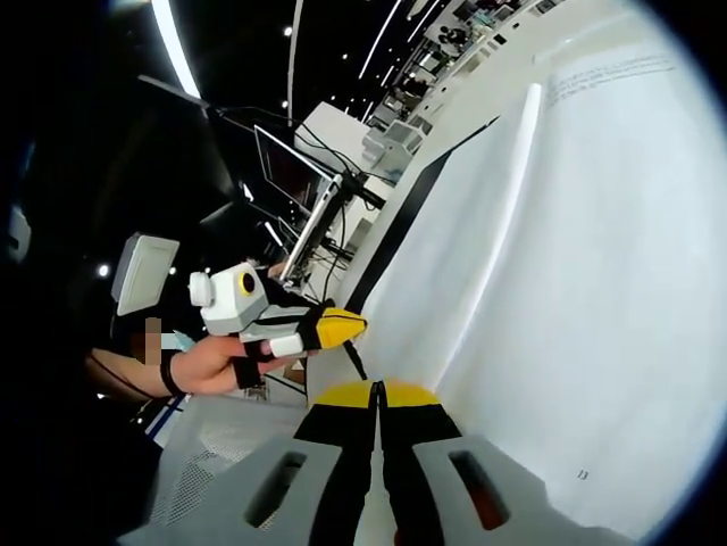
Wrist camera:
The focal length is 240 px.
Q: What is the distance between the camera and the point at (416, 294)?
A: The depth at the point at (416, 294) is 180 millimetres.
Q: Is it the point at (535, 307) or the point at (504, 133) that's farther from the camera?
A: Of the two, the point at (535, 307) and the point at (504, 133), the farther is the point at (504, 133).
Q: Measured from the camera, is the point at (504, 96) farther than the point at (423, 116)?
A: no
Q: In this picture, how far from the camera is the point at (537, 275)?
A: Looking through the camera, the point at (537, 275) is about 79 millimetres away.
